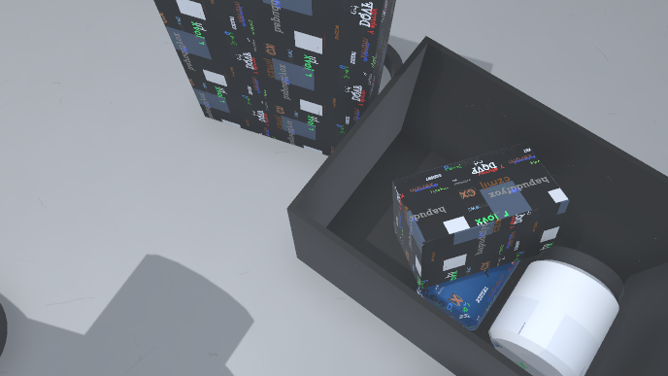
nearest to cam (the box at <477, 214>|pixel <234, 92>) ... the box at <477, 214>
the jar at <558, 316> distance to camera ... 0.409m
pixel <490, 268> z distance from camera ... 0.495m
